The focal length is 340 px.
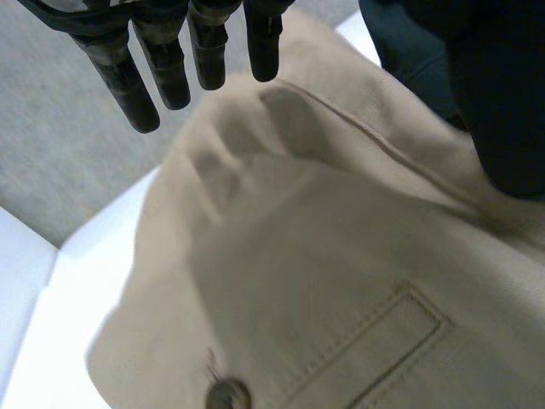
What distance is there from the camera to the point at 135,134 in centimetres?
64.0

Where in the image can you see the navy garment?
[409, 52]

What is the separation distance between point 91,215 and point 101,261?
0.688ft

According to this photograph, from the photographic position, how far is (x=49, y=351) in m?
0.404

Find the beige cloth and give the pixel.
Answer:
(341, 256)

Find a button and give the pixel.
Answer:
(228, 394)

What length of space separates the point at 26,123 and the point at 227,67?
1.219 ft

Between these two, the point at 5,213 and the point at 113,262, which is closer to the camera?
the point at 113,262

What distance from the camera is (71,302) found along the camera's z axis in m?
0.455

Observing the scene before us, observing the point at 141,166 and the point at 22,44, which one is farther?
the point at 141,166

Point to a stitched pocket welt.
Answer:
[374, 349]

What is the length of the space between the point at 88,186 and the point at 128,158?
9.1 centimetres

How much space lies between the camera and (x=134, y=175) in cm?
66.5

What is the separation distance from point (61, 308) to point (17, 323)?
88 mm

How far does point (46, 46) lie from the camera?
541 mm

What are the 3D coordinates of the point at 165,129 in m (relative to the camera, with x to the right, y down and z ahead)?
(-0.213, -0.155, 0.659)

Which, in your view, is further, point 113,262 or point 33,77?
point 33,77

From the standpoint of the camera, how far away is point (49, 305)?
492 millimetres

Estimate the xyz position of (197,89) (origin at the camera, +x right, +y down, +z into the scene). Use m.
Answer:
(-0.148, -0.231, 0.655)

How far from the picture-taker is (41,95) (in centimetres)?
56.1

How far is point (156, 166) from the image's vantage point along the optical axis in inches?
26.51
